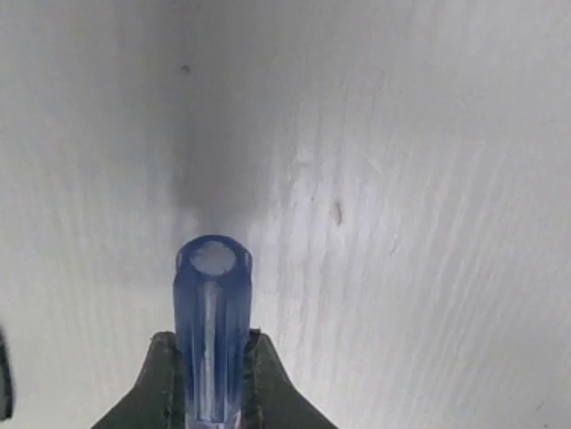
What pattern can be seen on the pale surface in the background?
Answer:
It has faint, streaky lines like wood grain, with a few small dark marks.
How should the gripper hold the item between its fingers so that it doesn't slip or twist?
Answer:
It should keep a firm, even grip on both sides of the smooth handle.
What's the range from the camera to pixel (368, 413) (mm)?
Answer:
About 216 millimetres.
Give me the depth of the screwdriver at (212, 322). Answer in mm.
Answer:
Looks like 125 millimetres.
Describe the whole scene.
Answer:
Dark gripper fingers at the bottom of the view hold a translucent blue handle, which looks like that of a screwdriver. Behind it is a pale, whitish surface with faint streaks and a soft shadow. Part of a dark object also shows at the left edge.
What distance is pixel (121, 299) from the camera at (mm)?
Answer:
175 millimetres.
